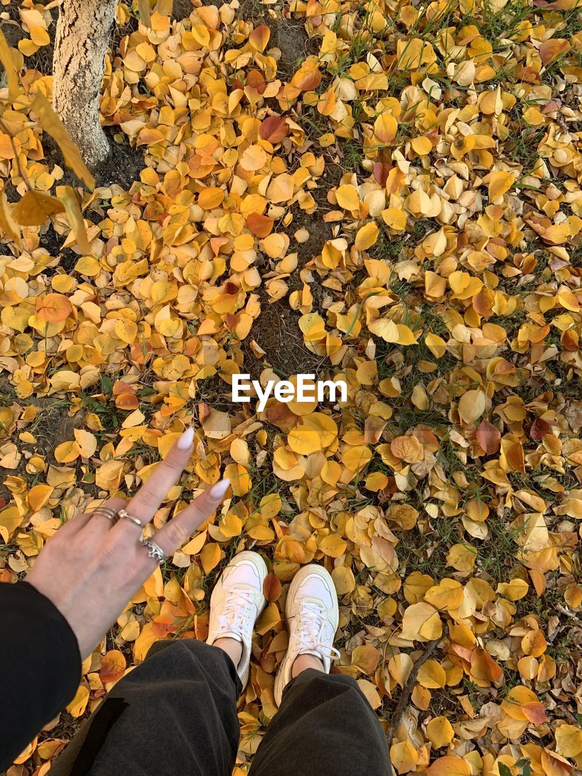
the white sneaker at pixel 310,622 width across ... 0.088 m
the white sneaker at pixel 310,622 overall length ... 0.250 m
